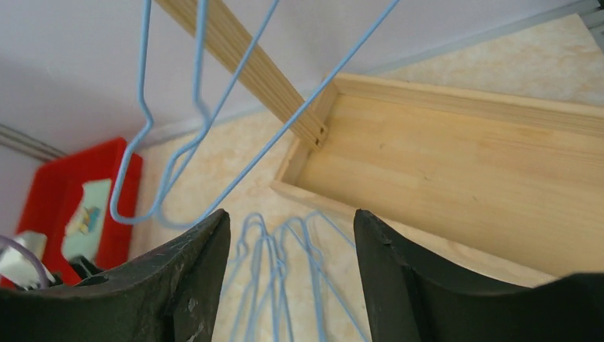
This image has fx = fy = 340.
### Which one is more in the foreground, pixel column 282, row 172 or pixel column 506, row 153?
pixel column 506, row 153

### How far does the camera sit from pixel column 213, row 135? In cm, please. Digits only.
73.6

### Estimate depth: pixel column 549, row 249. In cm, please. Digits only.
41.2

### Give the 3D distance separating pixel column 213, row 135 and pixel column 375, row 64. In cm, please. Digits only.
37.2

